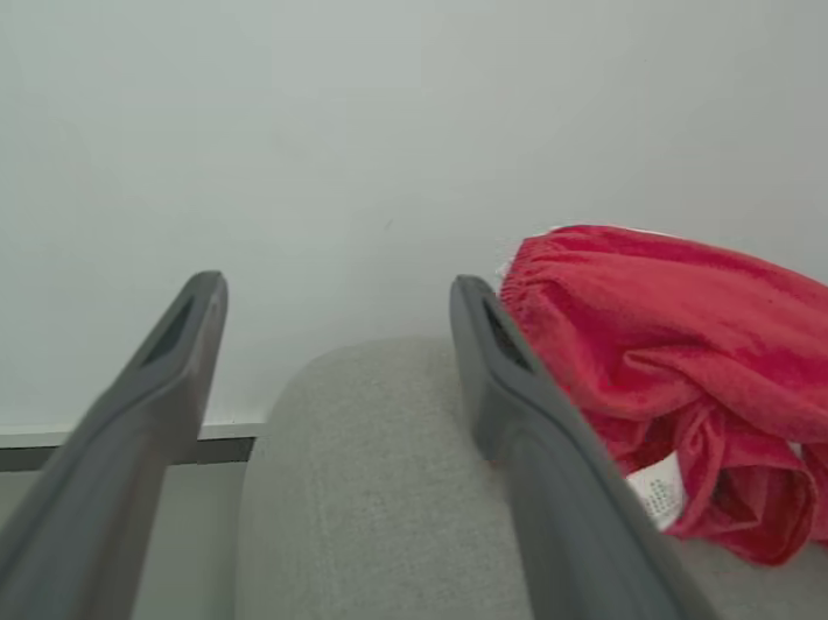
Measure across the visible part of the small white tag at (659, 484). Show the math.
True size ≈ 2.5 cm
Edges: (650, 466), (677, 519)
Apparent size = √((677 - 650)² + (519 - 466)²) = 59 px
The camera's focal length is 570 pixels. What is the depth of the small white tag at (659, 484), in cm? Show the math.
Distance = focal length · true size / apparent size = 570 · 2.5 / 59 = 24.2 cm
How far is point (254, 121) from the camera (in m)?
0.58
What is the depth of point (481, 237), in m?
0.67
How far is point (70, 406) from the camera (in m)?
0.69
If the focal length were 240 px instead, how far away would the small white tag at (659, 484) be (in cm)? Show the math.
Distance = focal length · true size / apparent size = 240 · 2.5 / 59 = 10.2 cm
